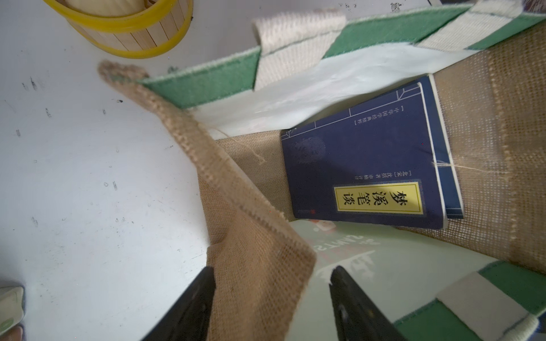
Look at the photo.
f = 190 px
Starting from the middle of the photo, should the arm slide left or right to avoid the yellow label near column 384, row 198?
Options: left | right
left
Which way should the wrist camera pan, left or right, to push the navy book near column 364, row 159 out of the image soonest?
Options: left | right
left
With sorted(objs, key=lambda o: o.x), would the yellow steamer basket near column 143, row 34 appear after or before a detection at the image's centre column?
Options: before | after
before
